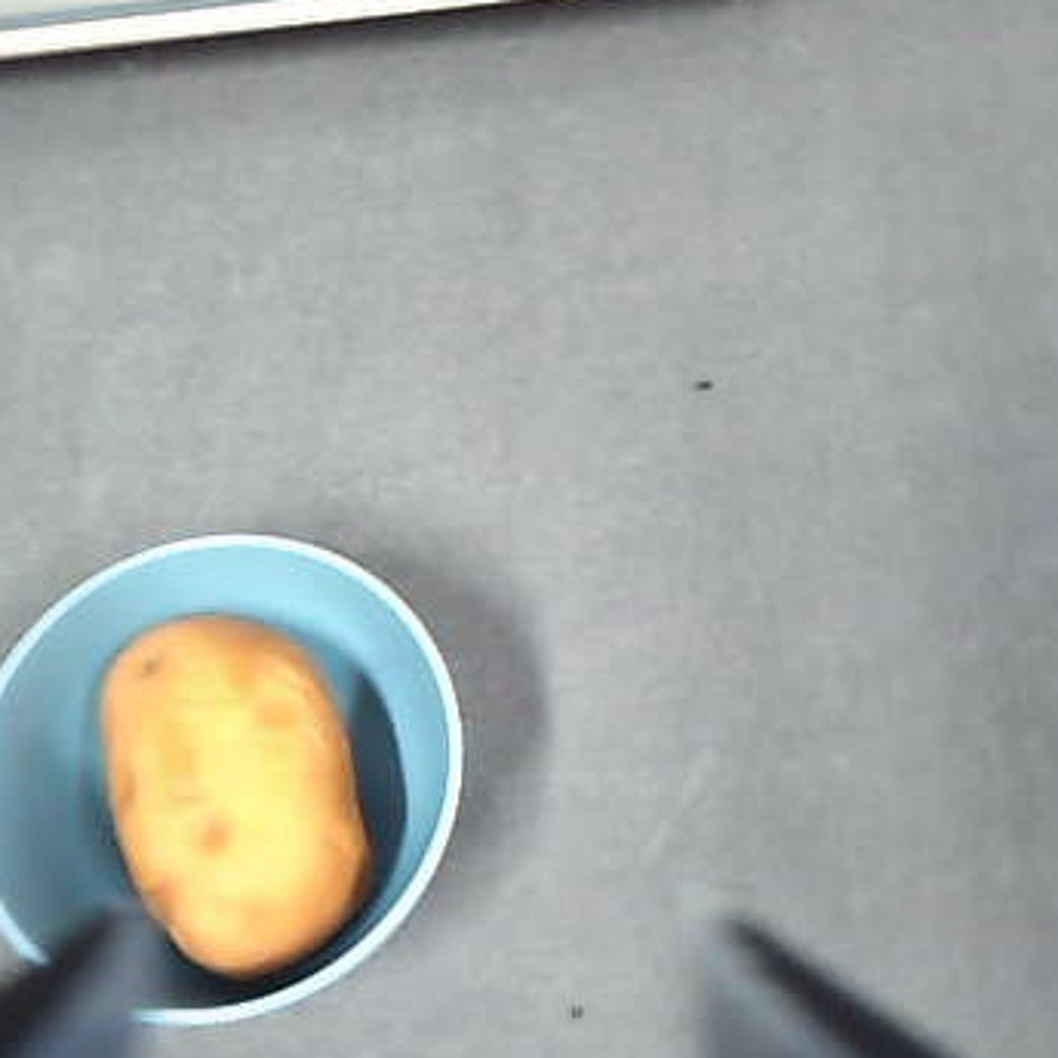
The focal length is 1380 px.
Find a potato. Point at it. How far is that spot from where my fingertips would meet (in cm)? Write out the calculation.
Where the fingertips would meet: pixel (435, 936), depth ~ 13.4 cm
Potato: pixel (235, 788), depth ~ 31.9 cm
Forward = object depth - fingertip depth = 31.9 - 13.4 = 18.5 cm
Right of the fingertips ~ -4.6 cm
Down from the fingertips ~ 0.2 cm
Straight-line distance = sqrt(forward**2 + right**2 + down**2) = sqrt(18.5**2 + (-4.6)**2 + 0.2**2) = 19.1 cm
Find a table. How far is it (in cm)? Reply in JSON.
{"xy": [967, 490], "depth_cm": 38.5}
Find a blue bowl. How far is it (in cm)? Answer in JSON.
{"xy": [35, 742], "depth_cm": 34.7}
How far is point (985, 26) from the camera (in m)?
0.440
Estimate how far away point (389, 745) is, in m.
0.367
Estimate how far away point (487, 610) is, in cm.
39.0
